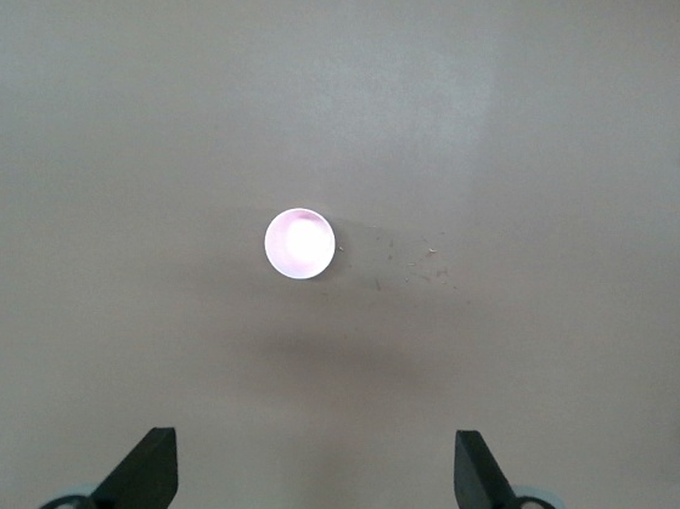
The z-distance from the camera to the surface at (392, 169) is 0.574 m.
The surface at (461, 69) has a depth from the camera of 0.549 m.
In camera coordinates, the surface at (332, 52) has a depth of 0.555 m.
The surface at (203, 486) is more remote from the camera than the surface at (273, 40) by 0.107 m.
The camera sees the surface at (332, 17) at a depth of 0.549 m.
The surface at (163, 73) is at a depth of 0.572 m.
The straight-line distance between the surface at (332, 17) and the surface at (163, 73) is 0.213 m.
